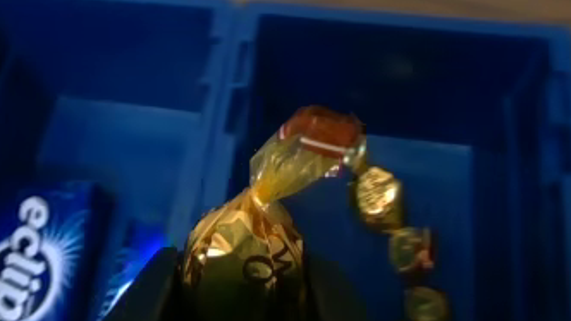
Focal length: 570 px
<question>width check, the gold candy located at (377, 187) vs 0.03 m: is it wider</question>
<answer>no</answer>
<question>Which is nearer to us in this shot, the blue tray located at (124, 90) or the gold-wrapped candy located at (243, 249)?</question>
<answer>the gold-wrapped candy</answer>
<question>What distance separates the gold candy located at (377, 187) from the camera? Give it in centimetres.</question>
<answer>22 cm</answer>
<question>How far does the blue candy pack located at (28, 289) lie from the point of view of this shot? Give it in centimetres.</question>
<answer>20 cm</answer>
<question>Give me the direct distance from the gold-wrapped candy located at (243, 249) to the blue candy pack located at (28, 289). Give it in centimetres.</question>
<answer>15 cm</answer>
